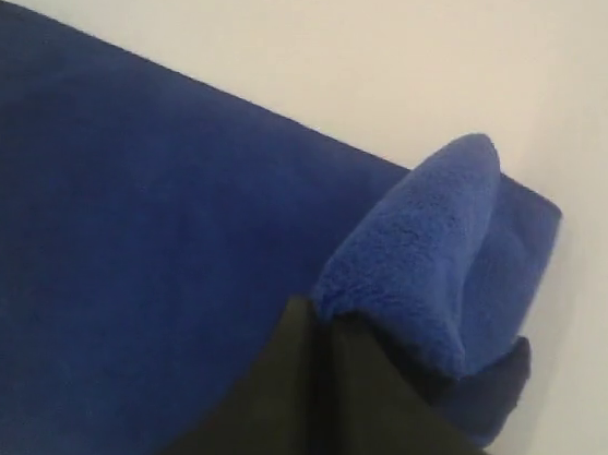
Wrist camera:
Report the depth value at pixel (360, 358). (Unit: inches) Reply in plain English.
=> Pixel (360, 358) sits 3.6 inches from the camera.
From the blue towel at (135, 264), how far is pixel (8, 372)? (Unit: inches) Reply in plain English.
=> Straight-line distance, the blue towel at (135, 264) to pixel (8, 372): 3.6 inches.
How far back from the lens is pixel (120, 339)? (Unit: inches) Reply in plain English.
=> From the viewpoint of this photo, pixel (120, 339) is 12.5 inches away.
Need depth of the blue towel at (135, 264) from the camera. (Unit: inches) Reply in plain English.
=> The range from the camera to the blue towel at (135, 264) is 12.8 inches.
What's the distance from my viewpoint to pixel (532, 135)? (Unit: inches) Reply in plain English.
=> The depth at pixel (532, 135) is 12.8 inches.
